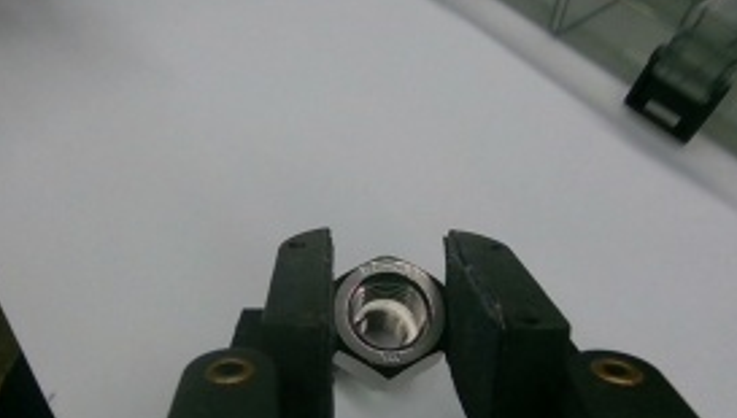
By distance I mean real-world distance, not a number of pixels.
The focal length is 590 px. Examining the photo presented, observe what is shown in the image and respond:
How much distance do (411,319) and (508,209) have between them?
115 millimetres

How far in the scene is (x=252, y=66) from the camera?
24.3cm

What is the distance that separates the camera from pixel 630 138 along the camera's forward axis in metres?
0.220

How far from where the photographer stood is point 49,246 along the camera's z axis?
0.191 metres

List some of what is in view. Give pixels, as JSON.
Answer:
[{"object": "steel hex nut", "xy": [390, 314]}]

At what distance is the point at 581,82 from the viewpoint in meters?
0.238

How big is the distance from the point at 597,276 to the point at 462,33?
0.401ft

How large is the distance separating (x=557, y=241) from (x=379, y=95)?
0.291ft

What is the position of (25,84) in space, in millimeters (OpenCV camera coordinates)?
(-141, -51, 237)

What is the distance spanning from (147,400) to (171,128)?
0.106 meters

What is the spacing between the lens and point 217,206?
20.1cm

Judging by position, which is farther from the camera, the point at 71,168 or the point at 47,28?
the point at 47,28

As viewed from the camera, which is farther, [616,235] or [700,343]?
[616,235]

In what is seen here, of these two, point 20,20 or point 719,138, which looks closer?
point 719,138

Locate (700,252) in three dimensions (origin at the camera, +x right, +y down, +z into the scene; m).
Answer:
(0.106, 0.014, 0.191)

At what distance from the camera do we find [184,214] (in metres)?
0.199

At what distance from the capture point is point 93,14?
0.264 metres

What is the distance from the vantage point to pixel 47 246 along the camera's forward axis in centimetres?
19.1
